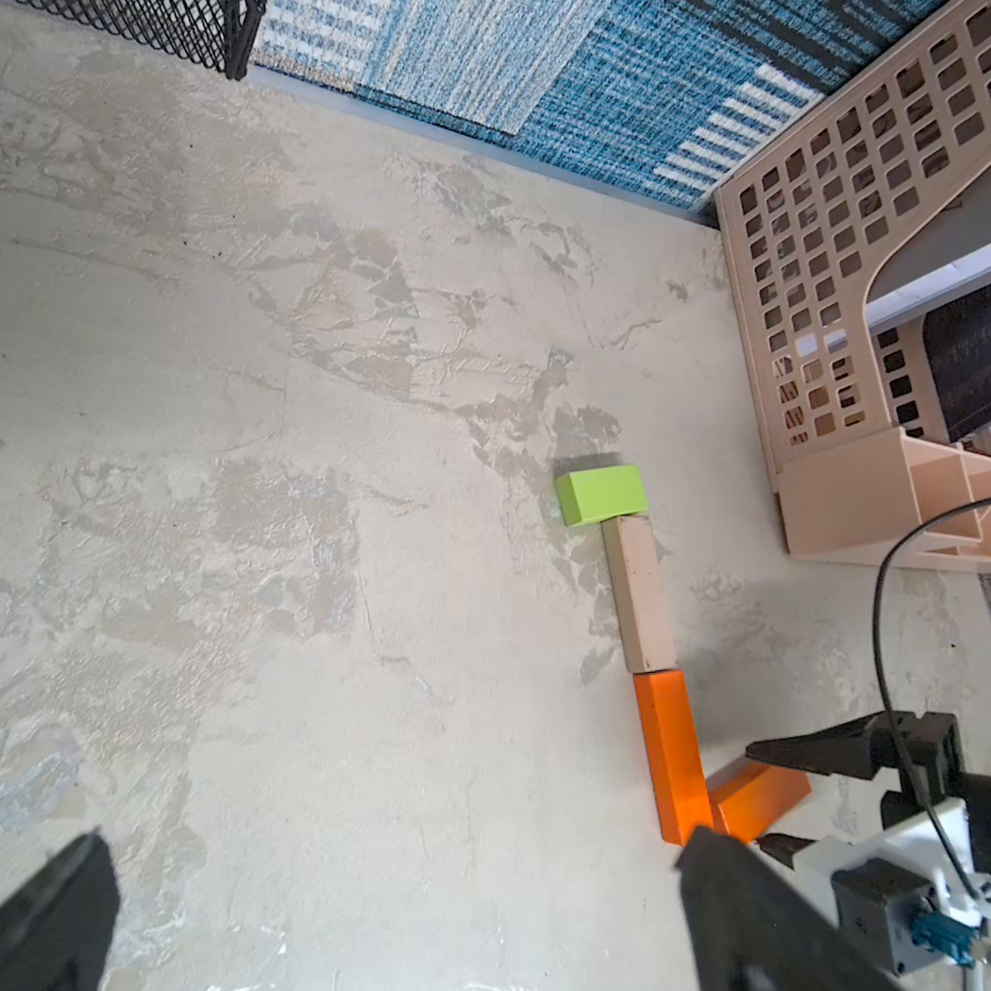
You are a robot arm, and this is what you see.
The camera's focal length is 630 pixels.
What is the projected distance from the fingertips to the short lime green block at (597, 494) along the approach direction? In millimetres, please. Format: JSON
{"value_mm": 289}
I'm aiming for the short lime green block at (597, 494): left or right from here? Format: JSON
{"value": "right"}
